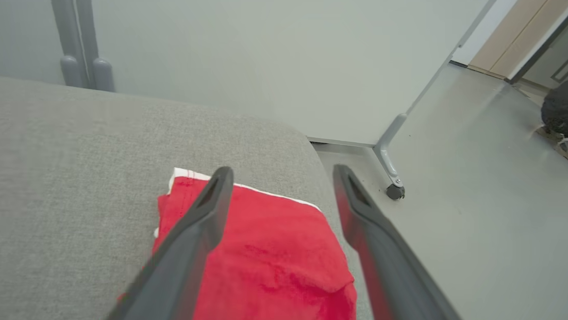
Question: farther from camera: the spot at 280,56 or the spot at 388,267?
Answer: The spot at 280,56

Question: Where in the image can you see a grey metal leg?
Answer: 386,162

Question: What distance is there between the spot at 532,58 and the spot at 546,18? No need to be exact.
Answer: 0.38 m

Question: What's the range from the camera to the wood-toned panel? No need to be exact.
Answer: 2.23 m

